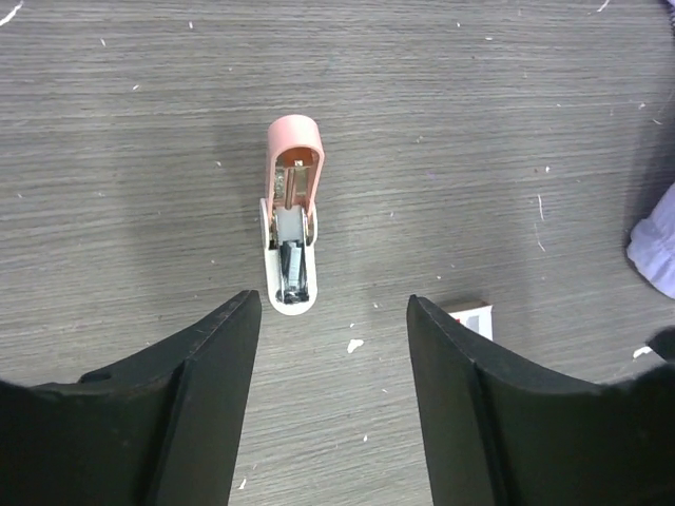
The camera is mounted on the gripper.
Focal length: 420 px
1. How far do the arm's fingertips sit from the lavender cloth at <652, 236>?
about 254 mm
